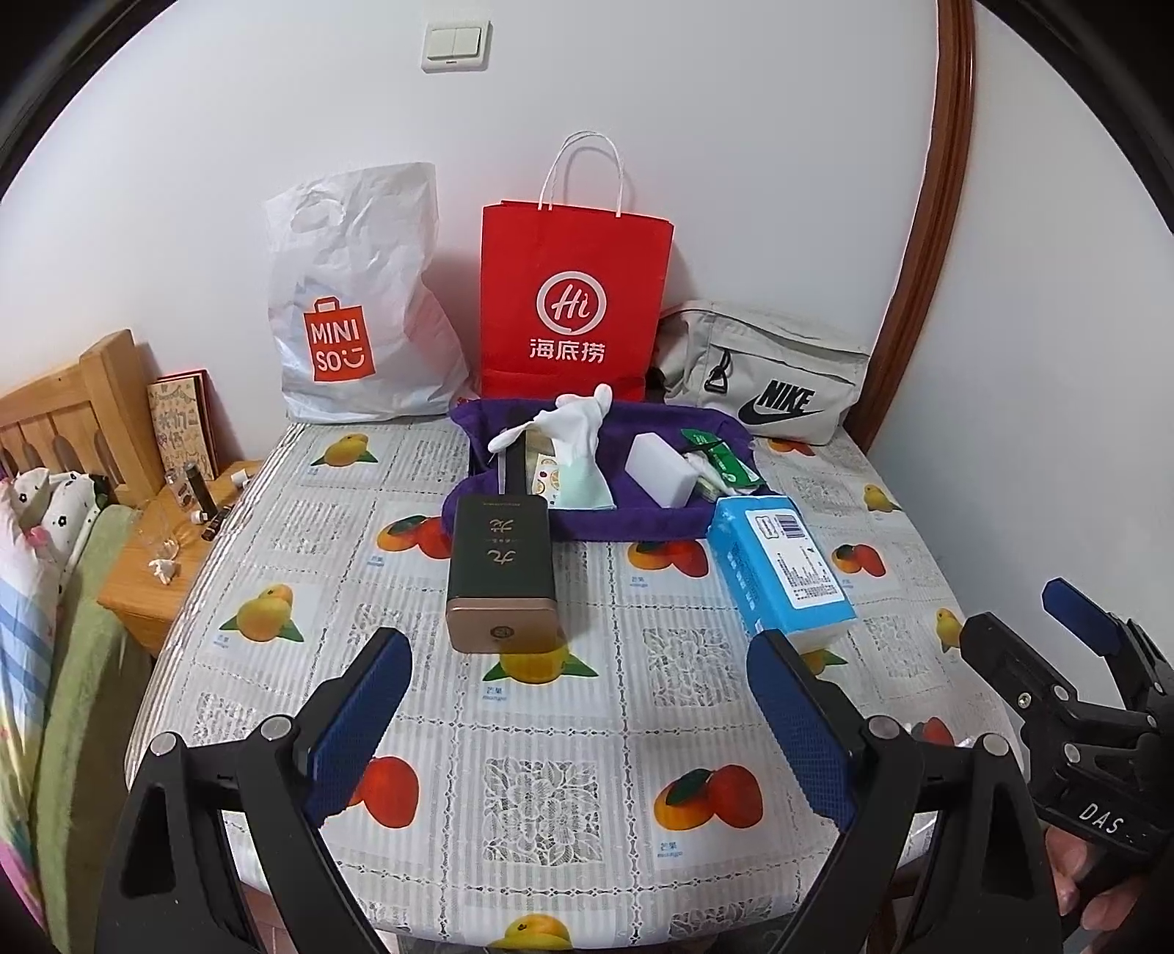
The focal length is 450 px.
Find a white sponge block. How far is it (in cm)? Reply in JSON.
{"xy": [664, 470], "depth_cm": 46.8}
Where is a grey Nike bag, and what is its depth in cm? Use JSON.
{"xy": [763, 381], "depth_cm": 57.7}
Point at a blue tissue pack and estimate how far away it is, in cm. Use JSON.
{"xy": [781, 565], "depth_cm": 36.7}
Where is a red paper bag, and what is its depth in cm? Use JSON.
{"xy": [572, 301], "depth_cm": 51.2}
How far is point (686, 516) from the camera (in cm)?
43.7
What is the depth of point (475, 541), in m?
0.343
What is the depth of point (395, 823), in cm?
22.9
